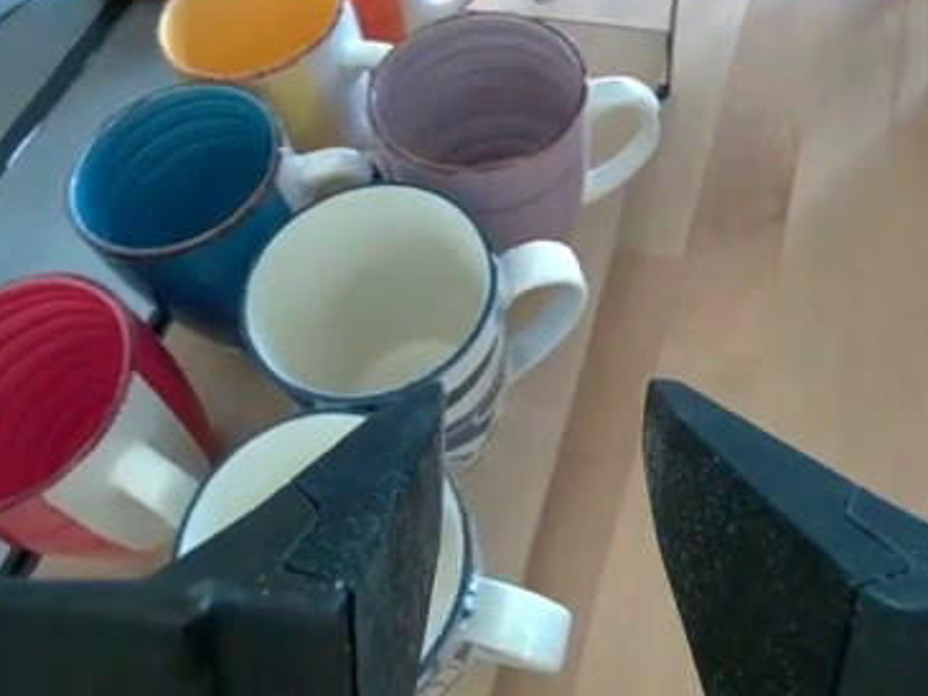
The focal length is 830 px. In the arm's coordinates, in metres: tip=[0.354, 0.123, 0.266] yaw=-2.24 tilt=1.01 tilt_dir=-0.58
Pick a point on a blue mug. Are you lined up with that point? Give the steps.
Blue mug: pixel (189, 184)
Spot straight below the gripper: below the image
Error right in the image ≈ -0.153 m
Error up in the image ≈ 0.195 m
Image right, in the arm's axes = (cos(yaw), sin(yaw)) = (cos(-2.24), sin(-2.24)) = (-0.620, -0.784)
Image up, in the arm's axes = (-sin(yaw), cos(yaw)) = (0.784, -0.620)
Move = error right × image right + error up × image up = -0.153 × (-0.620, -0.784) + 0.195 × (0.784, -0.620) = (0.248, -0.001) m
Target = tip + move = (0.354, 0.123) + (0.248, -0.001) = (0.602, 0.122) m
Distance to move = √(0.248² + (-0.001)²) = 0.248 m
Lined up (within 0.02 m)? 0.248 ≥ 0.02, so no
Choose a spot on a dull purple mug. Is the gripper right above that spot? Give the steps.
Dull purple mug: pixel (489, 102)
Spot straight below the gripper: below the image
Error right in the image ≈ -0.019 m
Error up in the image ≈ 0.214 m
Image right, in the arm's axes = (cos(yaw), sin(yaw)) = (cos(-2.24), sin(-2.24)) = (-0.620, -0.784)
Image up, in the arm's axes = (-sin(yaw), cos(yaw)) = (0.784, -0.620)
Move = error right × image right + error up × image up = -0.019 × (-0.620, -0.784) + 0.214 × (0.784, -0.620) = (0.180, -0.118) m
Target = tip + move = (0.354, 0.123) + (0.180, -0.118) = (0.534, 0.005) m
Distance to move = √(0.180² + (-0.118)²) = 0.215 m
Lined up (within 0.02 m)? 0.215 ≥ 0.02, so no
